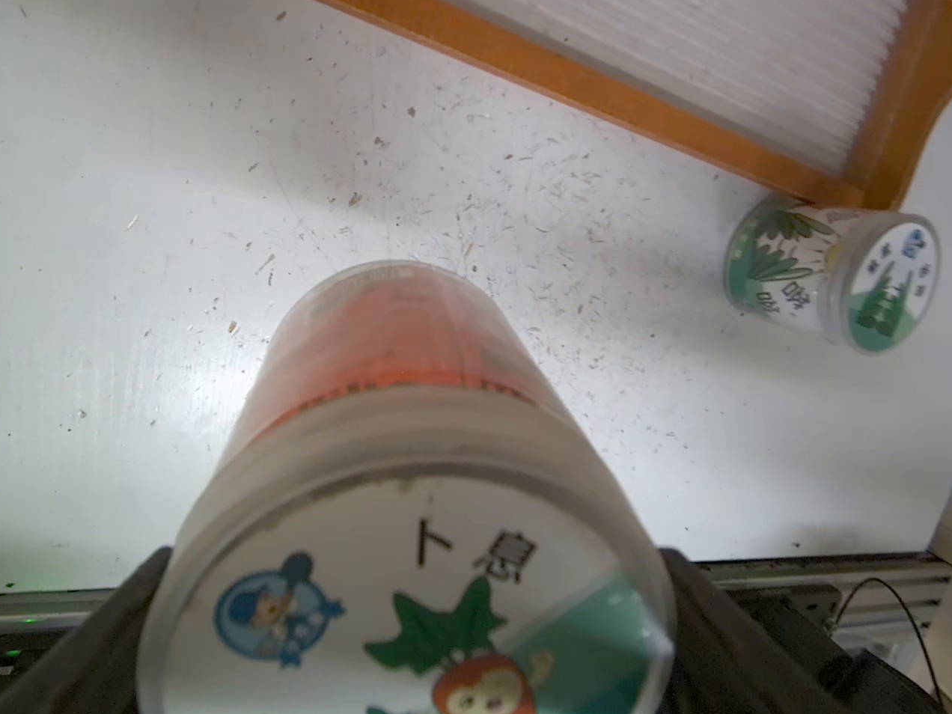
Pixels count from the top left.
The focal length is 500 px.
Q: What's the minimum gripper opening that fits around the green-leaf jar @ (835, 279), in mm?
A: 76 mm
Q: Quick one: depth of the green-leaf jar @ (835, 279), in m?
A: 0.300 m
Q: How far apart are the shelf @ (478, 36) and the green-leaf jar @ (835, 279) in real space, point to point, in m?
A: 0.251 m
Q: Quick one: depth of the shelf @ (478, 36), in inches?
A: 10.5 in
